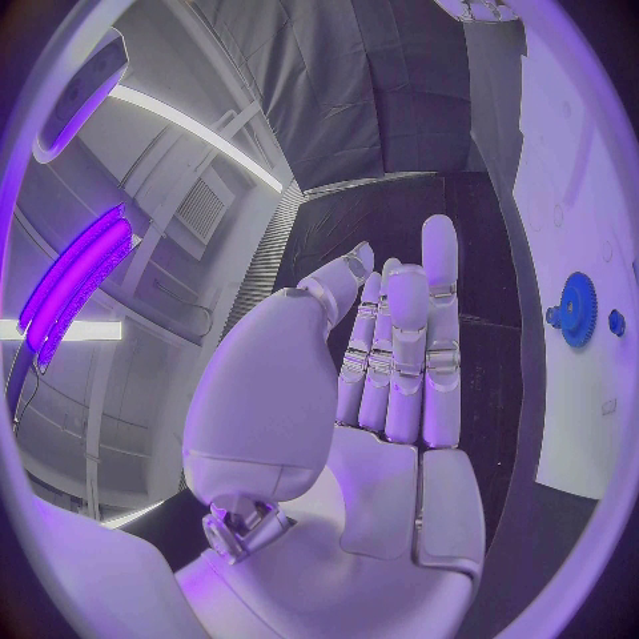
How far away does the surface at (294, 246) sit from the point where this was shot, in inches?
43.0in
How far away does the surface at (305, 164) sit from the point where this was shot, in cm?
108.8cm
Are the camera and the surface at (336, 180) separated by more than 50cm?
yes
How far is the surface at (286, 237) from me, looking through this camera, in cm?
116.1cm
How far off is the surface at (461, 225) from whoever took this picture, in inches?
28.1in
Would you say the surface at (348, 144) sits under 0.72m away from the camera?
no
